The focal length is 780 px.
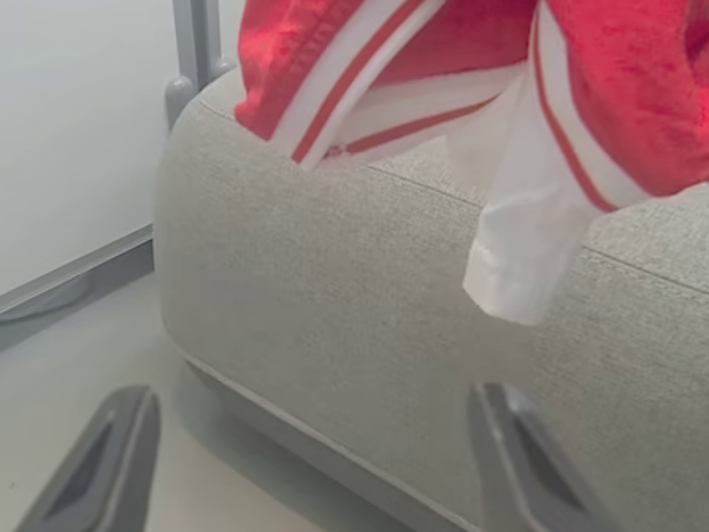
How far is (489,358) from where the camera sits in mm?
431

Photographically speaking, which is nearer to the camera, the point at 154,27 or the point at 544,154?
the point at 544,154

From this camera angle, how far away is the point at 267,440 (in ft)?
2.313

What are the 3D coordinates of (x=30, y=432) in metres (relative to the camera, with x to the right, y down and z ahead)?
(-0.302, 0.155, 0.714)

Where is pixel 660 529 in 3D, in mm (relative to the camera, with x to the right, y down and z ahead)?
(156, 135, 401)

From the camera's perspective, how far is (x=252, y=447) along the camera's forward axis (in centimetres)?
70.0

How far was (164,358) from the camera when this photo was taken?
31.41 inches

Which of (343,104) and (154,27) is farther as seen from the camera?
(154,27)

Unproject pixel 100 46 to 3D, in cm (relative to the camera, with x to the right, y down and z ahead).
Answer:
(-25.2, -21.7, 77.5)

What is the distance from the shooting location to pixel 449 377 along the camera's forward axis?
0.455 meters

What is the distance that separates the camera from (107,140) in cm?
82.1

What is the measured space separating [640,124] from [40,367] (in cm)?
74.0

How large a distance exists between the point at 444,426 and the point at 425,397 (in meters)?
0.021

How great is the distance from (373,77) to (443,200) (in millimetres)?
251

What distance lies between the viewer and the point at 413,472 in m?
0.510

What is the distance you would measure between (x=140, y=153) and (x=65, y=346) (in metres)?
0.226

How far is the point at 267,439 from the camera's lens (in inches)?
27.87

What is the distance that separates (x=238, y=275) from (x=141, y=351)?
30.4 centimetres

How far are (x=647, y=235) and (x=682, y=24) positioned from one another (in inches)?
9.93

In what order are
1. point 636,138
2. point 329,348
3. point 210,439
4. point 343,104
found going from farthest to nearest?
point 210,439 > point 329,348 > point 343,104 > point 636,138

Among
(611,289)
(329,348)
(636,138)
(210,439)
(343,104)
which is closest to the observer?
(636,138)

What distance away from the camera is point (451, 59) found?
20.0 cm

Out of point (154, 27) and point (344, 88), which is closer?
point (344, 88)
